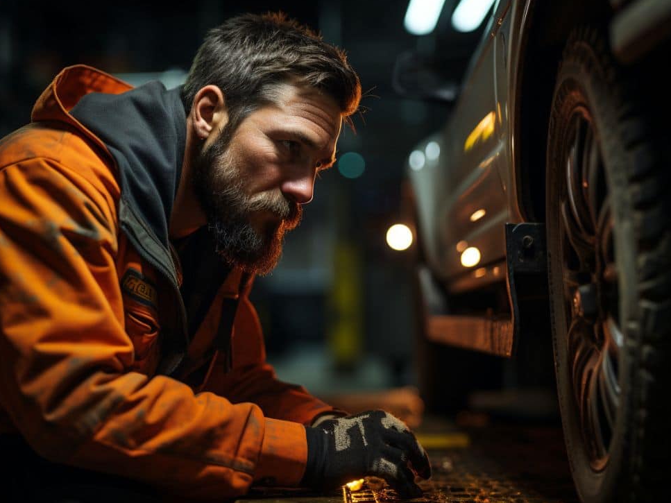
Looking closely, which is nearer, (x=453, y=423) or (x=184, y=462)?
(x=184, y=462)

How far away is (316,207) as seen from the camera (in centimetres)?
1871

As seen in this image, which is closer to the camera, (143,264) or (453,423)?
(143,264)

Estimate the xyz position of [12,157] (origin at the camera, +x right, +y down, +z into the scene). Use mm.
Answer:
(-633, -185, 1267)

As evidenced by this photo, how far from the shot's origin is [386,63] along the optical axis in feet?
31.1

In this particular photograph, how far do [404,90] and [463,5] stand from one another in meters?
0.41

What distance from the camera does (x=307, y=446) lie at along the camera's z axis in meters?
1.35

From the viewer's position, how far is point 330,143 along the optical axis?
68.5 inches

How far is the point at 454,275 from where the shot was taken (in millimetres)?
2604

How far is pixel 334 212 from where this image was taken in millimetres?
11084

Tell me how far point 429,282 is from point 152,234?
1858 millimetres

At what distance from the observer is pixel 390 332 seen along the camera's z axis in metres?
7.69

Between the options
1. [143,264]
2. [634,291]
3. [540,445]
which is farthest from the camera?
[540,445]

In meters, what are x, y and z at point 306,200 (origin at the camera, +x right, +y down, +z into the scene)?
(-0.08, -0.13, 1.69)

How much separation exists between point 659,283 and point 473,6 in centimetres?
197

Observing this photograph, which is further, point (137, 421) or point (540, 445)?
point (540, 445)

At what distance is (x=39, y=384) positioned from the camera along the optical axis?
1.11 metres

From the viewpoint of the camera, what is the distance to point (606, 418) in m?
1.17

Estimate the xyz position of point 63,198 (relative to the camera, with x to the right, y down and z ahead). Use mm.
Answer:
(-508, -98, 1208)

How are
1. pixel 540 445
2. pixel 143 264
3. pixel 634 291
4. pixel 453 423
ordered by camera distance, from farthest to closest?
1. pixel 453 423
2. pixel 540 445
3. pixel 143 264
4. pixel 634 291

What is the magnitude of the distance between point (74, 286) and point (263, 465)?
503 mm

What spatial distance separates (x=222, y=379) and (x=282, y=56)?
910 mm

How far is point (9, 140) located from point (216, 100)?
53 centimetres
